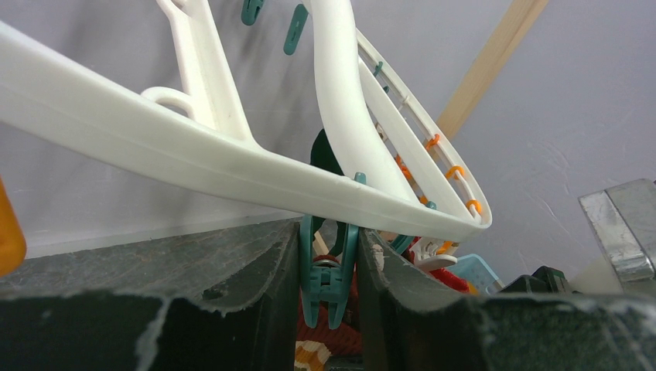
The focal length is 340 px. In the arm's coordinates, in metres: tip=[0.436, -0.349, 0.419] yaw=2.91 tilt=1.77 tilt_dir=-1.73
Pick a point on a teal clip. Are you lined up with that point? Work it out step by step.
Teal clip: pixel (324, 280)
Spot straight below the gripper: (328, 228)
Offset right in the picture ≈ 0.000 m
Offset up in the picture ≈ -0.026 m
Picture right, in the arm's axes = (cos(yaw), sin(yaw)) = (cos(2.91), sin(2.91)) = (-0.973, 0.230)
Picture up, in the arm's axes = (-sin(yaw), cos(yaw)) = (-0.230, -0.973)
Move = offset right · picture right + offset up · picture up = 0.000 · (-0.973, 0.230) + (-0.026) · (-0.230, -0.973) = (0.006, 0.025) m
Target = tip + move = (0.436, -0.349) + (0.006, 0.025) = (0.442, -0.324) m
Distance to move = √(0.006² + 0.025²) = 0.026 m
Lined up (within 0.02 m)? 0.026 ≥ 0.02, so no
